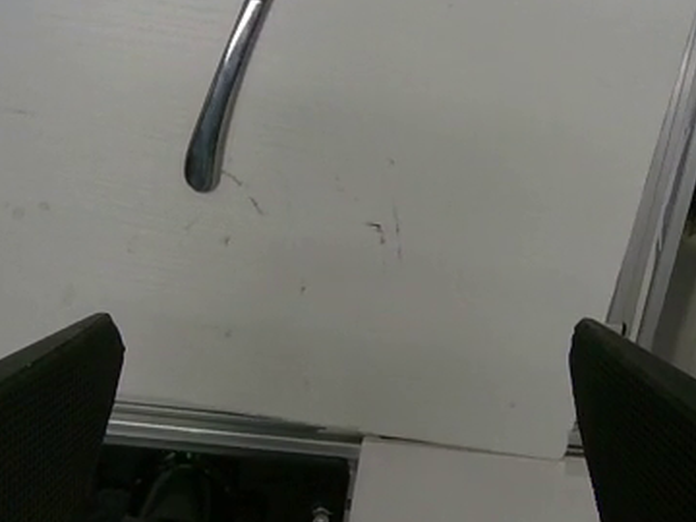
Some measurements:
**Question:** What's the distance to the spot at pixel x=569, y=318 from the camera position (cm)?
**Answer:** Roughly 45.1 cm

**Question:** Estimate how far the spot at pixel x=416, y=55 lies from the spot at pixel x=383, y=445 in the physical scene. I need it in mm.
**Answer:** Roughly 236 mm

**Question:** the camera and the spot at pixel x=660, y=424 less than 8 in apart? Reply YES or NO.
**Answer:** YES

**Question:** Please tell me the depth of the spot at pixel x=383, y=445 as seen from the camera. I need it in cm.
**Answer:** Roughly 47.2 cm

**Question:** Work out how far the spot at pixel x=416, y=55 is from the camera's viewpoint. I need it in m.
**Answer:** Roughly 0.401 m

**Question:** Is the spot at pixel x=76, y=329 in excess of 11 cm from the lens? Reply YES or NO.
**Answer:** YES

